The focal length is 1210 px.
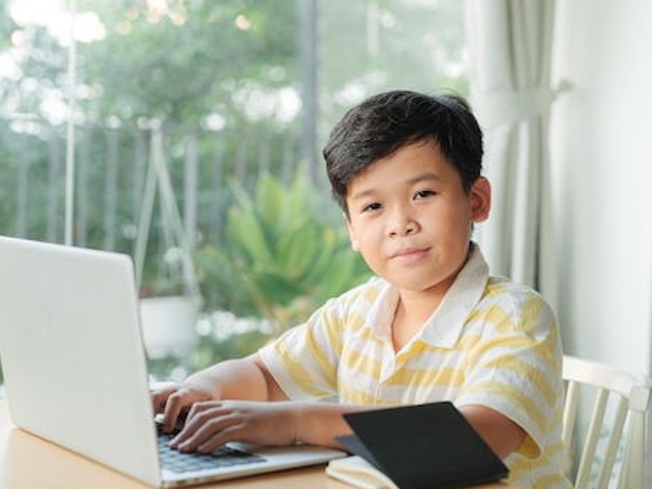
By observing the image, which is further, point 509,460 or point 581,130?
point 581,130

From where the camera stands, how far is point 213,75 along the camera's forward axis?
3.22 metres

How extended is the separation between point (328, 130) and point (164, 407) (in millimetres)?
2021

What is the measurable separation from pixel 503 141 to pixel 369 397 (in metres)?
1.69

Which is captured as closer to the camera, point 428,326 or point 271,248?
point 428,326

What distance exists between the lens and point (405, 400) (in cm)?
155

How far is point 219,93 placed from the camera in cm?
324

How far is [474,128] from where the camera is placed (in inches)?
63.8

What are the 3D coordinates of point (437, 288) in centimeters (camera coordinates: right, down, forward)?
(15, 6, 158)

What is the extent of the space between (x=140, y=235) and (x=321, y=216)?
0.59 meters

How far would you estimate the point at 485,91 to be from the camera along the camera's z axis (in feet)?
10.5

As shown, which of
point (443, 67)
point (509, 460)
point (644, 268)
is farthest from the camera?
point (443, 67)

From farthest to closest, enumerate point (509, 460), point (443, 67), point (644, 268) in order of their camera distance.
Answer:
point (443, 67) > point (644, 268) > point (509, 460)

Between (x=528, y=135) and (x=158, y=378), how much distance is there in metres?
1.16

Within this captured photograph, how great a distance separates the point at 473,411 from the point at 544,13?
210 cm

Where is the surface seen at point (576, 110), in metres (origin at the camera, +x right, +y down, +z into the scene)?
(0.67, -0.36, 3.25)

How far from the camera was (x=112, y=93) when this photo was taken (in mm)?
3038

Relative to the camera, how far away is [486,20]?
317cm

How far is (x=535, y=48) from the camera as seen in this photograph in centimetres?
320

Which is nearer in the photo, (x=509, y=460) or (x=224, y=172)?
(x=509, y=460)

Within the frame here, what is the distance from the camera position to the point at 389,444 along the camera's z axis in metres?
1.20

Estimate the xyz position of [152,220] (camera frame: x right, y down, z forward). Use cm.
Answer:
(-45, -6, 316)

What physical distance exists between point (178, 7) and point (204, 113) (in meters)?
0.28
